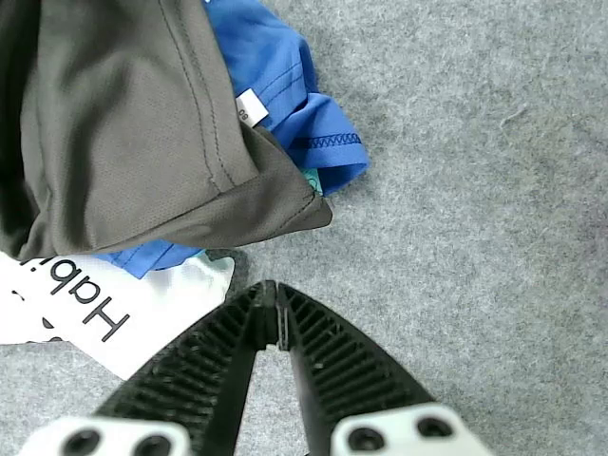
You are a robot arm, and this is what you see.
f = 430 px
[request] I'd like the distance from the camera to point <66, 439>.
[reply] About 2.7 inches
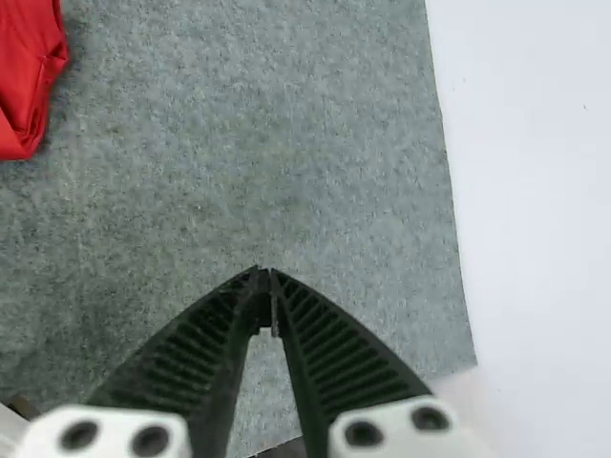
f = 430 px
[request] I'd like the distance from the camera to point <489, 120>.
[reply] About 19.2 inches
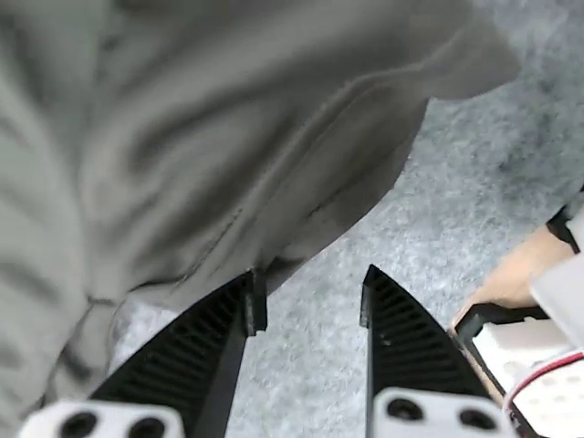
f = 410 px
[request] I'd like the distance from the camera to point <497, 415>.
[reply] About 2.9 inches
